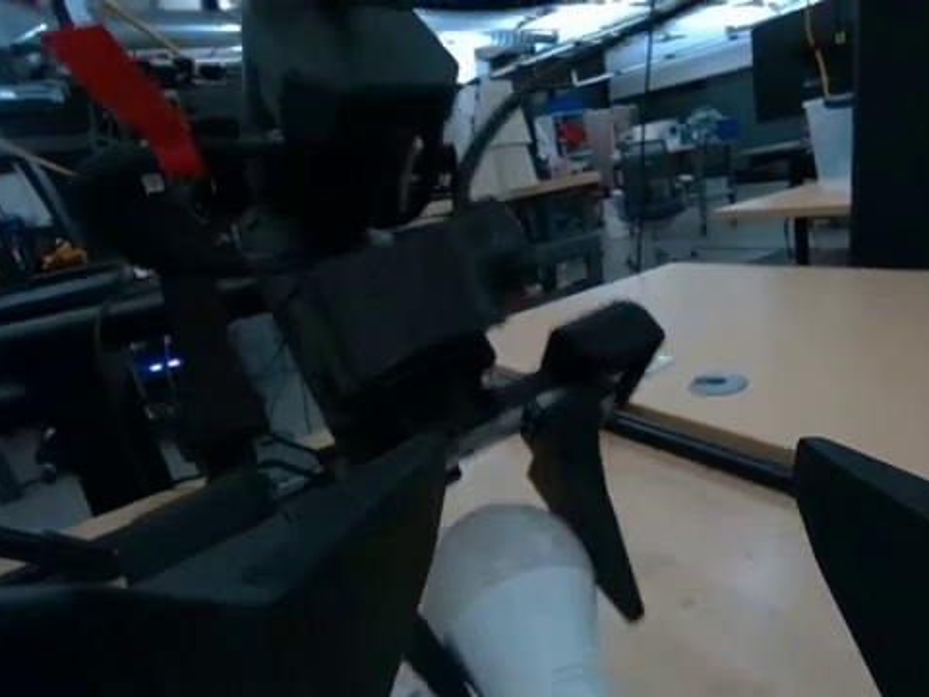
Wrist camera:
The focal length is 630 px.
- Relative to where the hand is now, is the bulb at [511, 585] left or right?
= left
- How far forward is the bulb at [511, 585], measured from the fingertips along where the gripper points in inches?
= 2.2
